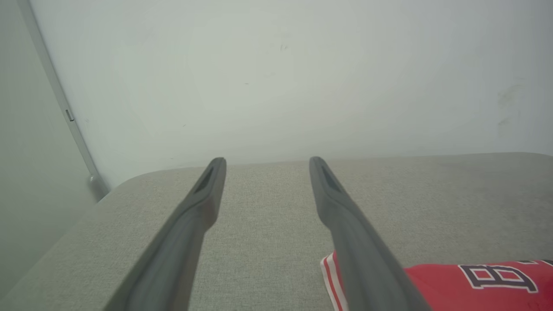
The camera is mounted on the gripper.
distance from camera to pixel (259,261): 0.26 meters.
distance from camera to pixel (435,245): 0.26 meters.
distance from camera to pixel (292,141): 0.69 meters.
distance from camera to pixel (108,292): 0.23 meters.
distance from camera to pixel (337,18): 0.55 meters.
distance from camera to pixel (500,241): 0.26 meters.
